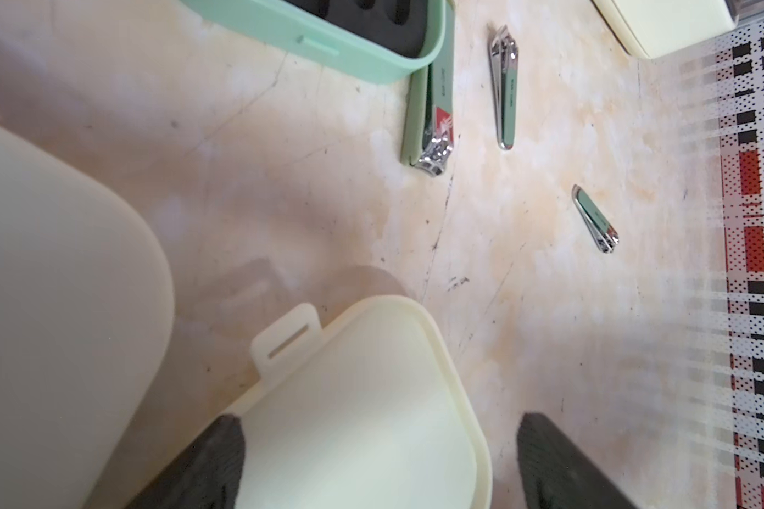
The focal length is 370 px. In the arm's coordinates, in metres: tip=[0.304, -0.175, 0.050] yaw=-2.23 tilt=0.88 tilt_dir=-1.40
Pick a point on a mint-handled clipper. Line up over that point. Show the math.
Mint-handled clipper: at (503, 44)
Spot straight below the gripper: (322, 405)
Offset right in the image ≈ 0.100 m
Offset up in the image ≈ 0.150 m
Image right, in the arm's axes = (cos(yaw), sin(yaw)) = (cos(-2.23), sin(-2.23)) = (-0.612, -0.790)
Image up, in the arm's axes = (-sin(yaw), cos(yaw)) = (0.790, -0.612)
Move = offset right × image right + offset up × image up = 0.100 × (-0.612, -0.790) + 0.150 × (0.790, -0.612) = (0.057, -0.171) m
New position = tip + move = (0.304, -0.175) + (0.057, -0.171) = (0.361, -0.346) m
Length of the move = √(0.057² + (-0.171)²) = 0.180 m
Already lined up (within 0.02 m)? 0.180 ≥ 0.02, so no
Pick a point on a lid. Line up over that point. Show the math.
Lid: at (368, 458)
Spot straight below the gripper: (322, 405)
Offset right in the image ≈ 0.018 m
Offset up in the image ≈ -0.019 m
Image right, in the arm's axes = (cos(yaw), sin(yaw)) = (cos(-2.23), sin(-2.23)) = (-0.612, -0.790)
Image up, in the arm's axes = (-sin(yaw), cos(yaw)) = (0.790, -0.612)
Move = offset right × image right + offset up × image up = 0.018 × (-0.612, -0.790) + (-0.019) × (0.790, -0.612) = (-0.026, -0.003) m
New position = tip + move = (0.304, -0.175) + (-0.026, -0.003) = (0.278, -0.178) m
Length of the move = √((-0.026)² + (-0.003)²) = 0.026 m
Already lined up (within 0.02 m)? 0.026 ≥ 0.02, so no
